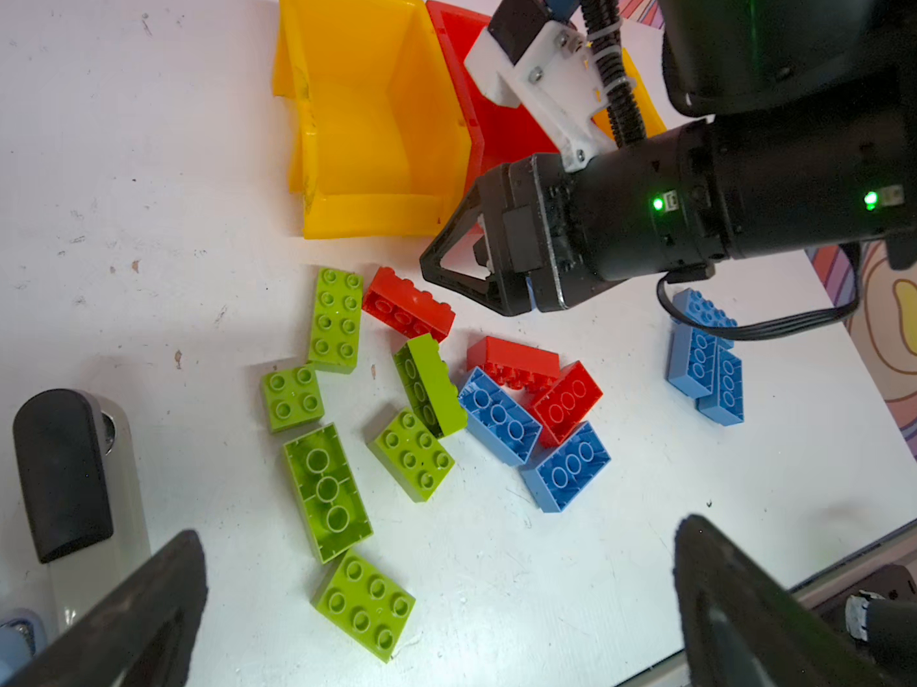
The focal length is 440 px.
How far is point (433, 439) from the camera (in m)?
0.28
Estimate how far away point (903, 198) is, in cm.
13.3
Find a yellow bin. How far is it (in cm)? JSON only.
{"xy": [380, 163], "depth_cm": 37.9}
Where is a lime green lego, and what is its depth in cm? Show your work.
Location: (362, 601)
Edge pixels: (329, 576), (401, 632)
Size in pixels = √((401 - 329)² + (632 - 576)²) = 91 px
True size ≈ 4.9 cm
Depth = focal length · true size / size in pixels = 440 · 4.9 / 91 = 23.7 cm
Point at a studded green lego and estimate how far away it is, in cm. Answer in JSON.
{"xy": [423, 371], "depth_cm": 29.0}
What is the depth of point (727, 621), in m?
0.08
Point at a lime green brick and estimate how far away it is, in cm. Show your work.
Location: (332, 506)
Edge pixels: (299, 503), (355, 483)
Size in pixels = √((355 - 299)² + (503 - 483)²) = 59 px
True size ≈ 3.3 cm
Depth = focal length · true size / size in pixels = 440 · 3.3 / 59 = 24.6 cm
